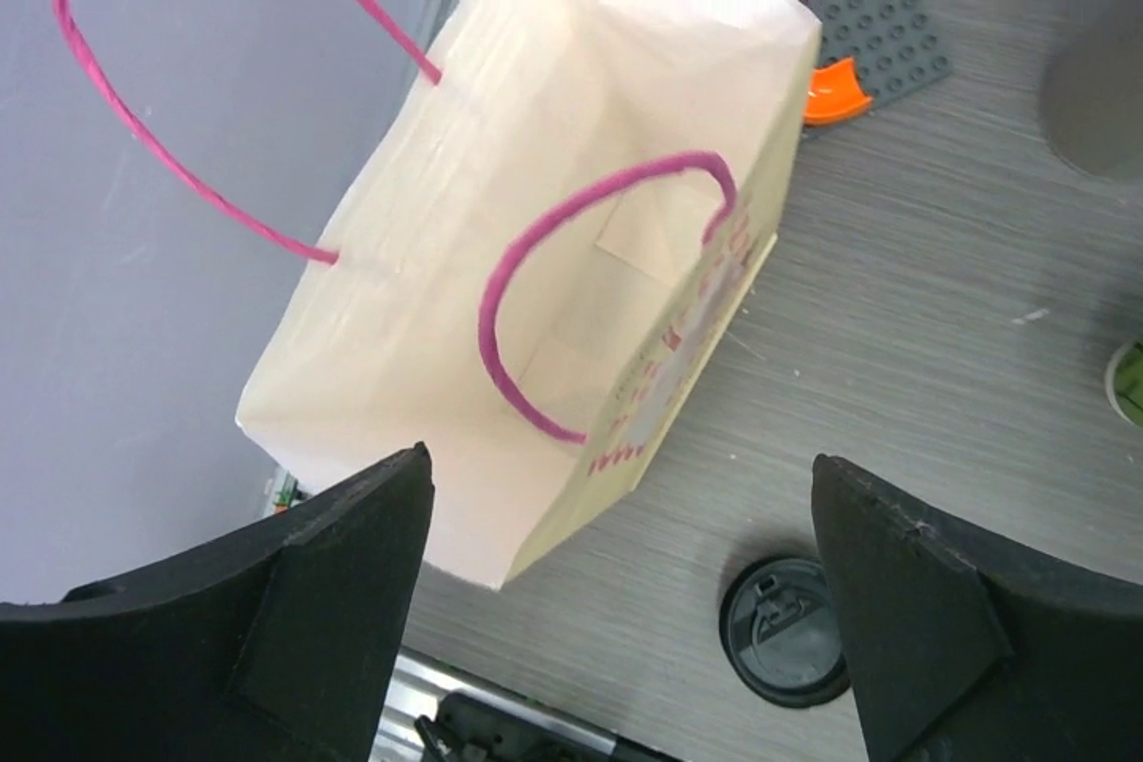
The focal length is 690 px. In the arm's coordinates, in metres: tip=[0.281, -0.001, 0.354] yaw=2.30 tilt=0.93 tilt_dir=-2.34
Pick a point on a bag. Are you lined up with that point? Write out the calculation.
Bag: pixel (583, 159)
Spot straight below the gripper: (673, 434)
Error right in the image: about -0.042 m
Error up in the image: about 0.151 m
Image right, in the arm's axes = (cos(yaw), sin(yaw)) = (cos(2.30), sin(2.30)) = (-0.666, 0.746)
Image up, in the arm's axes = (-sin(yaw), cos(yaw)) = (-0.746, -0.666)
Move = error right * image right + error up * image up = -0.042 * (-0.666, 0.746) + 0.151 * (-0.746, -0.666) = (-0.085, -0.132) m
New position = tip + move = (0.281, -0.001) + (-0.085, -0.132) = (0.196, -0.133) m
Length of the move = sqrt((-0.085)^2 + (-0.132)^2) = 0.157 m
Lined up (within 0.02 m)? 0.157 >= 0.02, so no
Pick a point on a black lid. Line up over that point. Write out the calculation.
Black lid: pixel (778, 619)
Spot straight below the gripper: (673, 434)
Error right in the image: about 0.068 m
Error up in the image: about -0.119 m
Image right, in the arm's axes = (cos(yaw), sin(yaw)) = (cos(2.30), sin(2.30)) = (-0.666, 0.746)
Image up, in the arm's axes = (-sin(yaw), cos(yaw)) = (-0.746, -0.666)
Move = error right * image right + error up * image up = 0.068 * (-0.666, 0.746) + (-0.119) * (-0.746, -0.666) = (0.043, 0.130) m
New position = tip + move = (0.281, -0.001) + (0.043, 0.130) = (0.324, 0.129) m
Length of the move = sqrt(0.043^2 + 0.130^2) = 0.137 m
Lined up already (within 0.02 m)? 0.137 >= 0.02, so no
